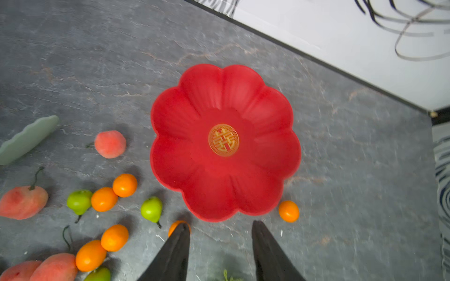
In the image, the sideways direction toward the orange at 114,237 for the gripper is left.
Vertical direction of the red flower-shaped fruit bowl at 225,153 from the orange at 114,237 in the frame: up
In this photo, the way the orange at 114,237 must go, left or right, to reach the red flower-shaped fruit bowl at 225,153 is right.
